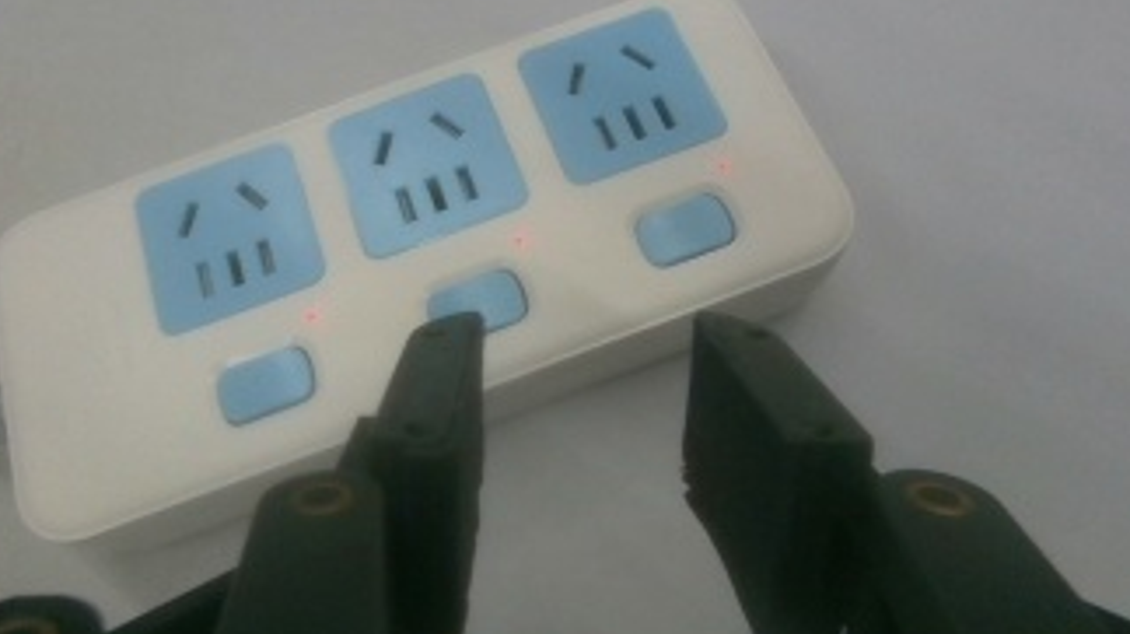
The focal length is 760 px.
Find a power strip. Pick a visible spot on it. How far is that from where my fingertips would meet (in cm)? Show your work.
Where the fingertips would meet: at (580, 366), depth: about 11.2 cm
Power strip: at (578, 187), depth: about 14.9 cm
Forward = object depth - fingertip depth = 14.9 - 11.2 = 3.7 cm
Right of the fingertips: about 0.3 cm
Down from the fingertips: about -3.3 cm
Total distance = sqrt(forward^2 + right^2 + down^2) = sqrt(3.7^2 + 0.3^2 + (-3.3)^2) = 5.0 cm
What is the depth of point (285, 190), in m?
0.154
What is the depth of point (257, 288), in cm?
14.7
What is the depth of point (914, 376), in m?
0.161
